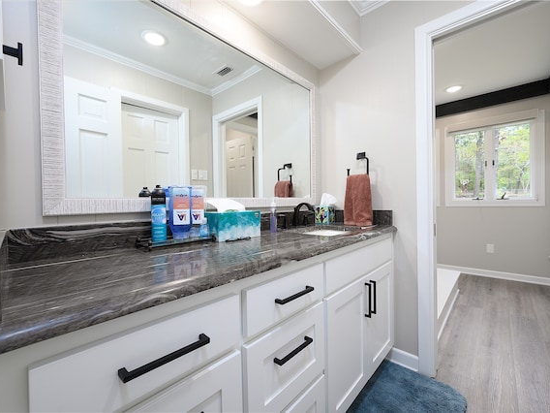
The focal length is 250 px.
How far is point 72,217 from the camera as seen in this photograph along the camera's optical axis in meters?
0.89

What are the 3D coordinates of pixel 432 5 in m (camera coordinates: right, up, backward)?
(0.93, 1.19, -1.50)

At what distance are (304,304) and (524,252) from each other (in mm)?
3690

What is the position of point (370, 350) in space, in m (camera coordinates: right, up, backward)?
(0.50, -0.75, -1.32)

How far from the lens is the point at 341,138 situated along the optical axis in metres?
1.91

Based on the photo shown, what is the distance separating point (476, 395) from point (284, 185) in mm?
1603

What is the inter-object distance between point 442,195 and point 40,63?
4.31 m

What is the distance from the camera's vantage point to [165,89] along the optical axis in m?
1.17

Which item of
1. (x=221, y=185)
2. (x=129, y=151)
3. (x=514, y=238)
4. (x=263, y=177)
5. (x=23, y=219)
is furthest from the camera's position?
(x=514, y=238)

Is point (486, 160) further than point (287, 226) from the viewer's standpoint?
Yes

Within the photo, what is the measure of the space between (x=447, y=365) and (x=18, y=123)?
2.43 m

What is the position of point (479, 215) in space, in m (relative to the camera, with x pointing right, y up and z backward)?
(2.76, -0.13, -3.41)

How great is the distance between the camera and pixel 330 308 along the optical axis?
1021mm

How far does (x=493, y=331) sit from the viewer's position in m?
2.00

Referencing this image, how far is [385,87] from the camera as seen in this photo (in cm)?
168

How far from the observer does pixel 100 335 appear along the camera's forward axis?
1.47 feet

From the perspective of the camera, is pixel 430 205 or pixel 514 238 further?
pixel 514 238

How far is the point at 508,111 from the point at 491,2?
2.57 meters

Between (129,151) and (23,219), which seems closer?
(23,219)

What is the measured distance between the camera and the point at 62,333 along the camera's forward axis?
1.28ft

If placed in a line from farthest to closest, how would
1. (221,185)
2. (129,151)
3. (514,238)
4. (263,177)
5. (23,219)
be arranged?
(514,238), (263,177), (221,185), (129,151), (23,219)

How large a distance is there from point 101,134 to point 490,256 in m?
4.33

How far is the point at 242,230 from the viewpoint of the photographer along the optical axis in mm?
1211
